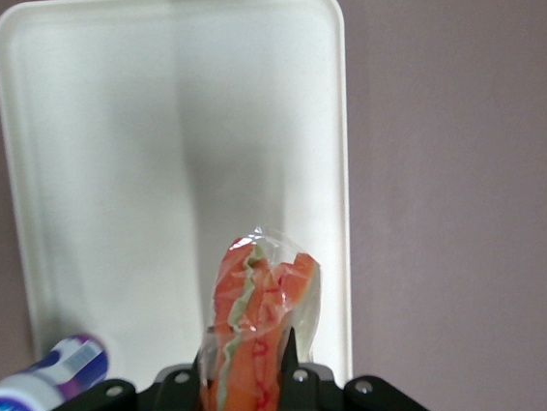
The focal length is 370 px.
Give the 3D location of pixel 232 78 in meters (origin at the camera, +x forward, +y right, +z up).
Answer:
(0.288, -0.032, 0.097)

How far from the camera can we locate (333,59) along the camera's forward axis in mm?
282

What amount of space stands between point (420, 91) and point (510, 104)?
6.8cm

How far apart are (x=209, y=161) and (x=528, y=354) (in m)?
0.30

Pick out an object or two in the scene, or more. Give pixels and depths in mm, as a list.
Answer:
- blue-capped bottle (36, 394): 243 mm
- sandwich (258, 311): 152 mm
- tray (157, 129): 296 mm

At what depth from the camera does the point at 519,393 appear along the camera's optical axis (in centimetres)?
30.3

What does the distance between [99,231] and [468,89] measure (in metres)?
0.31

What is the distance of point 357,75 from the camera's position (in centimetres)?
28.3

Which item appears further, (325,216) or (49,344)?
(49,344)

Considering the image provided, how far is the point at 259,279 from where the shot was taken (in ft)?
0.56

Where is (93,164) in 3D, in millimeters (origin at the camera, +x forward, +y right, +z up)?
(303, -146, 33)

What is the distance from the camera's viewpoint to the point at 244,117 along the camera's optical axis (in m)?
0.29

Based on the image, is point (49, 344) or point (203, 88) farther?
point (49, 344)

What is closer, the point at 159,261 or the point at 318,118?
the point at 318,118

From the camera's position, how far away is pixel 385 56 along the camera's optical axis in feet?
0.92

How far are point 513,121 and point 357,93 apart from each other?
120 mm

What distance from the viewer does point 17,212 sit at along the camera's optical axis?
1.020 ft

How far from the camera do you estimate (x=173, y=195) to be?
301 millimetres
